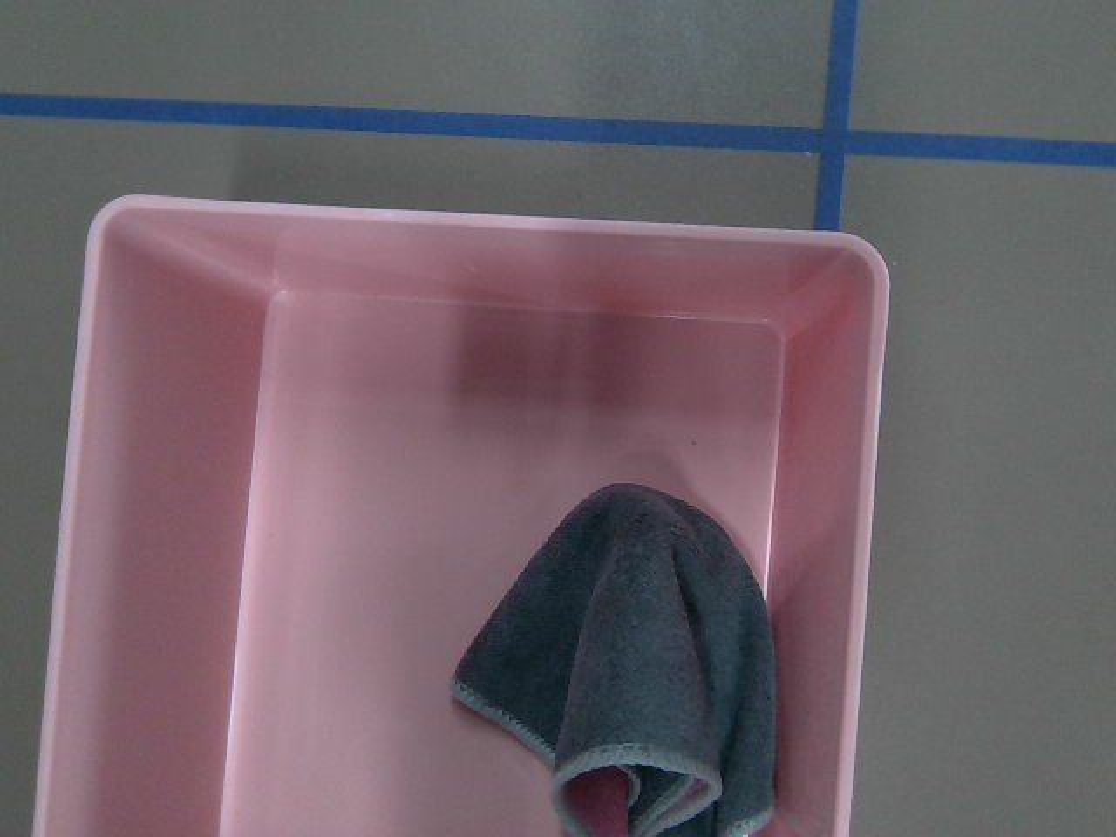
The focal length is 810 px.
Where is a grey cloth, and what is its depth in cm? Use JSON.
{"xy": [646, 680], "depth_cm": 26.0}
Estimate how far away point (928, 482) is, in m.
0.327
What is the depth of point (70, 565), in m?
0.253
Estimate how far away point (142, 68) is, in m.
0.368
